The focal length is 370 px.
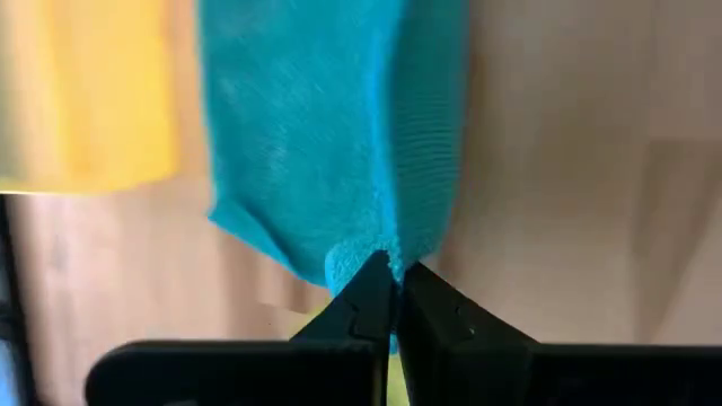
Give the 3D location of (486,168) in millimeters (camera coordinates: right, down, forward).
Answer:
(66, -20, 195)

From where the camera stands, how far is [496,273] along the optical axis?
203 mm

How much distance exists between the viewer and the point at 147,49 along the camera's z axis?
27.5 centimetres

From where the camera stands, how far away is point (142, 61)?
10.95 inches

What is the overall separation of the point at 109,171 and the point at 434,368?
1.117ft

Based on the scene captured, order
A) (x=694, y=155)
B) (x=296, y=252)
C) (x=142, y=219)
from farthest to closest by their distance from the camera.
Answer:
(x=142, y=219), (x=296, y=252), (x=694, y=155)

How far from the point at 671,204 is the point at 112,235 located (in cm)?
41.5

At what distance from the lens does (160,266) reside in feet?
1.03

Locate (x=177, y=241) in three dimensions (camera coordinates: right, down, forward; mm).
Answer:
(-154, 29, 301)

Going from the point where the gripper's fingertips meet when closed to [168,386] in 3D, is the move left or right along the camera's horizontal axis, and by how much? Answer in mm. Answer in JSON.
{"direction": "left", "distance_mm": 29}

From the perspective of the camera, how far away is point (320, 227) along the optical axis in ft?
0.74

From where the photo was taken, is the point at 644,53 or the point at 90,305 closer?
the point at 644,53

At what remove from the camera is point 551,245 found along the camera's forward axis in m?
0.19

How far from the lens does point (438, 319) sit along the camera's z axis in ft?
0.22

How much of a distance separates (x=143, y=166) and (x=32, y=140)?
6.23 inches

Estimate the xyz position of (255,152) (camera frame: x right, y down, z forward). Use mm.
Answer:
(-71, -35, 237)

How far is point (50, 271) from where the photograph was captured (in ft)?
1.30

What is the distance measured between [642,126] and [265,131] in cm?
20.2

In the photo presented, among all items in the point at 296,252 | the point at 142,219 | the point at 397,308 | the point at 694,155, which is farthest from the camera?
the point at 142,219

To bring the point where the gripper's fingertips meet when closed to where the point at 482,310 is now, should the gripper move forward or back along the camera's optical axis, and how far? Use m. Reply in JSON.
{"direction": "back", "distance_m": 0.040}

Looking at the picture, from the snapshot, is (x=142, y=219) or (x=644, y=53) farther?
(x=142, y=219)

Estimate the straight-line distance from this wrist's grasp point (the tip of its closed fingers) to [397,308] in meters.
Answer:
0.02

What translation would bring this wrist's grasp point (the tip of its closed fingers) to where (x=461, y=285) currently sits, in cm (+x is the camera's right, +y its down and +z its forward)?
(4.7, 2.7, 10.2)

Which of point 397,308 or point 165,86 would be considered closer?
point 397,308

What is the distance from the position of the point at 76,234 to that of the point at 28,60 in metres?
0.17

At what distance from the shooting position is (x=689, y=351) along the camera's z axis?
0.04 m

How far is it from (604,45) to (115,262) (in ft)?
1.34
